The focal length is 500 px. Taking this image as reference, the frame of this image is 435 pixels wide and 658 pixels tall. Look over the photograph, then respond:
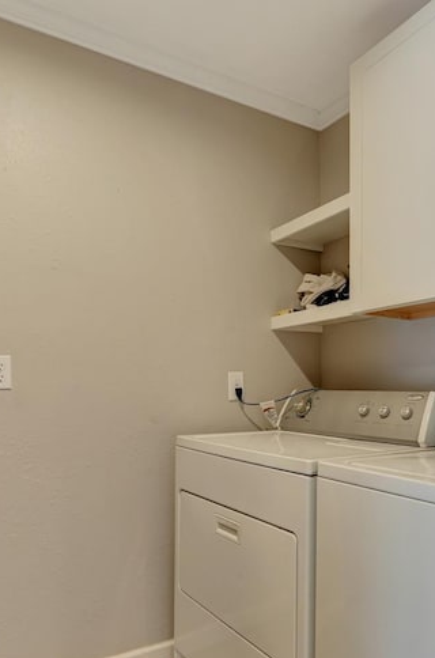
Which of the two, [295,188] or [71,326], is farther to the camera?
[295,188]

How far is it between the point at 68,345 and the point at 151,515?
718 millimetres

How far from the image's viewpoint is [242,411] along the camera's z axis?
216cm

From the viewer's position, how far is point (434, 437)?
1510mm

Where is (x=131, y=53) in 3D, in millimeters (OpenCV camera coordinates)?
(-314, -1016, 2029)

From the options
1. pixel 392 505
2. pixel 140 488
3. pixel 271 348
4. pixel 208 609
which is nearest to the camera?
pixel 392 505

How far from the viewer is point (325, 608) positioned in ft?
3.71

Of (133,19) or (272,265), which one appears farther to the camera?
(272,265)

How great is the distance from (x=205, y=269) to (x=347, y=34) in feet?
3.29

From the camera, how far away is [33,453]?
5.69ft

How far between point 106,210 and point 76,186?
0.13 meters

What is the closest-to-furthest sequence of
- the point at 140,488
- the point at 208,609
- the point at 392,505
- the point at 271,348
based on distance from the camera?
1. the point at 392,505
2. the point at 208,609
3. the point at 140,488
4. the point at 271,348

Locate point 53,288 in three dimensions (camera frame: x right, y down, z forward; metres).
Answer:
(-0.57, -0.13, 1.82)

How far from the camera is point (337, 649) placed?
109cm

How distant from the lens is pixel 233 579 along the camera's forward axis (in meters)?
1.47

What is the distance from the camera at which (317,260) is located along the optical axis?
8.03ft

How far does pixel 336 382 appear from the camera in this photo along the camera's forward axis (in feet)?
7.48

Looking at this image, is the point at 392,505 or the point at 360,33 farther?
the point at 360,33

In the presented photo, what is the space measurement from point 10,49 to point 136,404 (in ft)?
4.22

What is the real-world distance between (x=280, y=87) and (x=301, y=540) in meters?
1.88

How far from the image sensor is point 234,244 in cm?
220

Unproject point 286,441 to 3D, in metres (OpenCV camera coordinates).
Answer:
(0.25, 0.40, 1.73)

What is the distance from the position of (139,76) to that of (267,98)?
571 millimetres
